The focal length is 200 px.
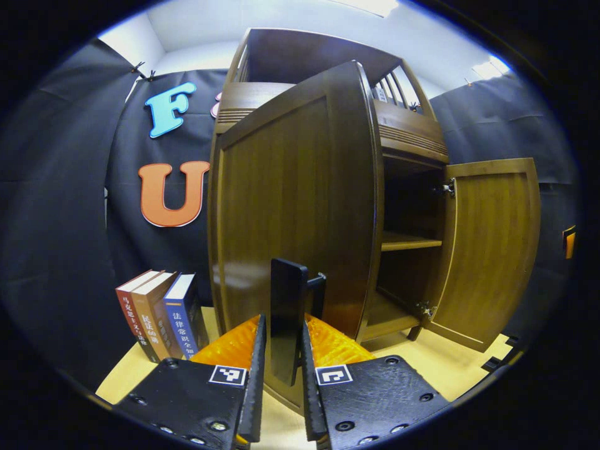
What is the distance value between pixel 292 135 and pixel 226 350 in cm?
20.4

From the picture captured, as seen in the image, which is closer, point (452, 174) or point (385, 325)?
point (452, 174)

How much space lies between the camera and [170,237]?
683 mm

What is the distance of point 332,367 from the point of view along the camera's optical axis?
66mm

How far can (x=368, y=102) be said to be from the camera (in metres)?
0.116

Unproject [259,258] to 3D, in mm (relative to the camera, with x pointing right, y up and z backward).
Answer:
(-45, -43, -218)

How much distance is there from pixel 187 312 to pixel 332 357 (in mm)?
353

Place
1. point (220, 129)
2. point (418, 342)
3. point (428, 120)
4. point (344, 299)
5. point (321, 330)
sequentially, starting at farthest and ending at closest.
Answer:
point (418, 342) → point (428, 120) → point (220, 129) → point (344, 299) → point (321, 330)

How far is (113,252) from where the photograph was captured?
57.1 centimetres

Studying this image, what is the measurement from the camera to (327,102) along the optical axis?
0.142 metres

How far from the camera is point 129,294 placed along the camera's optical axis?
26.4 cm

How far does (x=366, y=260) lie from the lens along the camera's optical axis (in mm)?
127

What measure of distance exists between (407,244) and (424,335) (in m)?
0.403

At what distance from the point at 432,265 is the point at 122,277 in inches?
46.28

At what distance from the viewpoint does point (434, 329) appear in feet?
1.284

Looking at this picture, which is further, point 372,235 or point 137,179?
point 137,179

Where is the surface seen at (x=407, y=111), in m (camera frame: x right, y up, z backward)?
(0.272, 0.315, -0.365)

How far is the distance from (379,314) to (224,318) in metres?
0.463

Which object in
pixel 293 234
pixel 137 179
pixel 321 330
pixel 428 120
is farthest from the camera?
pixel 137 179

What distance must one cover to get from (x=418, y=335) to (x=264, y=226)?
1.993 feet

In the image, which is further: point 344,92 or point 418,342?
point 418,342

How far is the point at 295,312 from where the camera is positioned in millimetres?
120

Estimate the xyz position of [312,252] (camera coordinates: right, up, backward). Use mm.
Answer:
(10, -26, -165)
